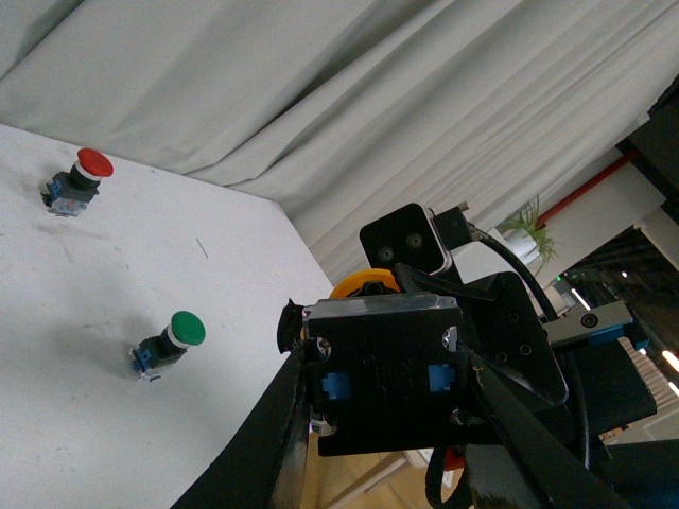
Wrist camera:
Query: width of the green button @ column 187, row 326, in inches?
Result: 1.4 in.
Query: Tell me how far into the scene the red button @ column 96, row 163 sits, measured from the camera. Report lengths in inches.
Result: 17.6 in.
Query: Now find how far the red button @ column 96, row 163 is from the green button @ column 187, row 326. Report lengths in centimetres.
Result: 20.4 cm.
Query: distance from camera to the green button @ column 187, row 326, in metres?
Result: 0.407 m.
